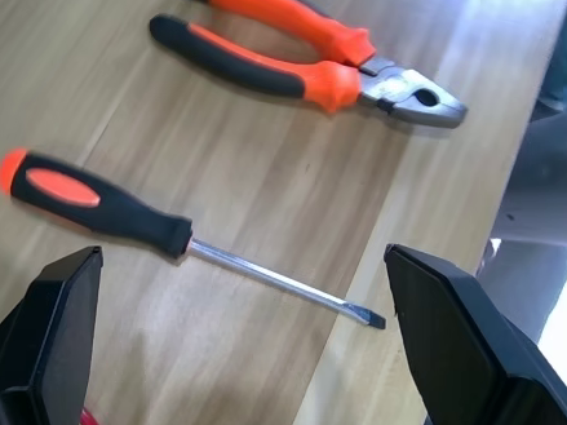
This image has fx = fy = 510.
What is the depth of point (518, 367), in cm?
8.2
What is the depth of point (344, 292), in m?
0.240
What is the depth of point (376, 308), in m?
0.240
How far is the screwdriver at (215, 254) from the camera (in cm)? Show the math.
True size ≈ 19.1 cm
Edge pixels: (1, 164), (384, 325)
Size in pixels = √((384 − 1)² + (325 − 164)²) = 415 px
Distance from the camera = focal length × true size ÷ size in pixels = 510 × 19.1 ÷ 415 = 23.5 cm
